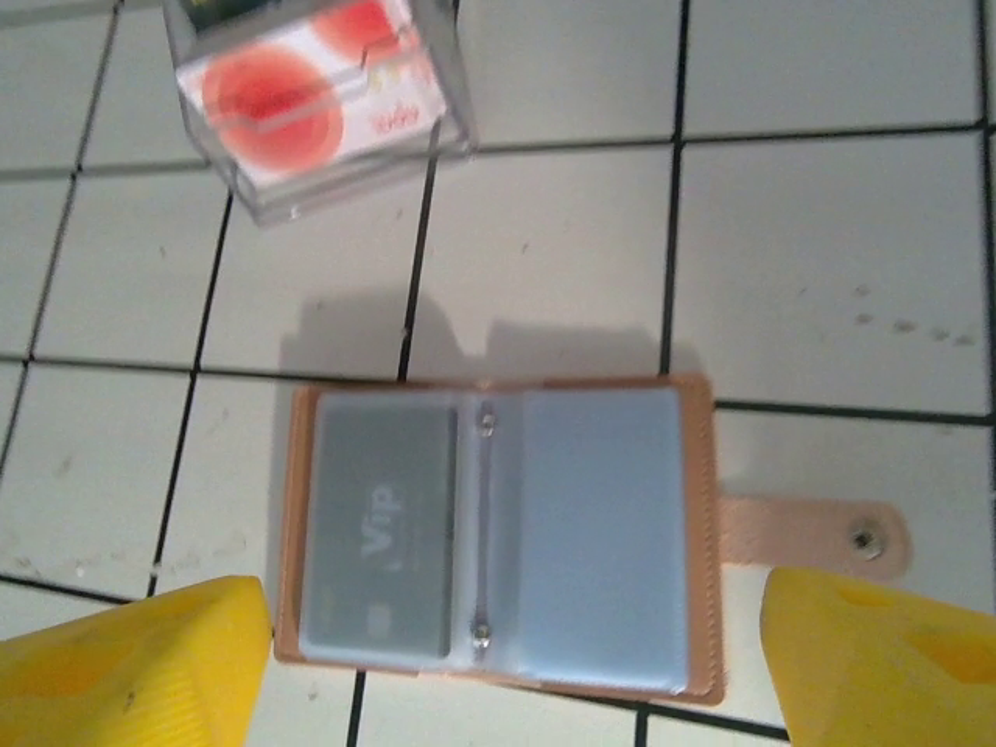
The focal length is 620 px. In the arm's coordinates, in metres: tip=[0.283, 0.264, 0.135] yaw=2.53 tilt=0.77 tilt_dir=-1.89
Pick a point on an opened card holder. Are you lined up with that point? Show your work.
Opened card holder: at (599, 529)
Where the gripper would land, going straight down: (605, 573)
Gap right in the picture ≈ -0.001 m
Gap up in the picture ≈ 0.014 m
Picture right, in the arm's axes = (cos(yaw), sin(yaw)) = (cos(2.53), sin(2.53)) = (-0.819, 0.574)
Picture up, in the arm's axes = (-sin(yaw), cos(yaw)) = (-0.574, -0.819)
Move = gap right × picture right + gap up × picture up = -0.001 × (-0.819, 0.574) + 0.014 × (-0.574, -0.819) = (-0.007, -0.012) m
Target = tip + move = (0.283, 0.264) + (-0.007, -0.012) = (0.276, 0.252) m
Length of the move = √((-0.007)² + (-0.012)²) = 0.014 m
Lined up (within 0.02 m)? 0.014 < 0.02, so yes
